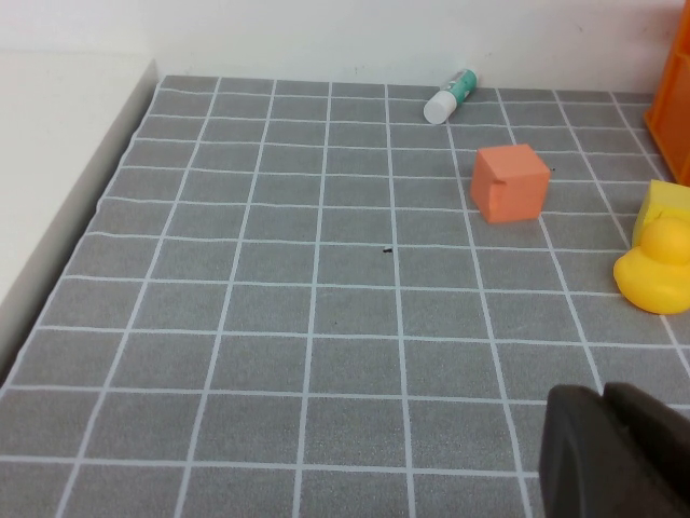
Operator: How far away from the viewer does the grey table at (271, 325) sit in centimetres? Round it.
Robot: Looks like 37 cm.
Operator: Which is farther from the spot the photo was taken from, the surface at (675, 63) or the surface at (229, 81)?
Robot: The farther one is the surface at (229, 81).
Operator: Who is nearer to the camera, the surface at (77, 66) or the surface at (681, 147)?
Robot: I'd say the surface at (681, 147).
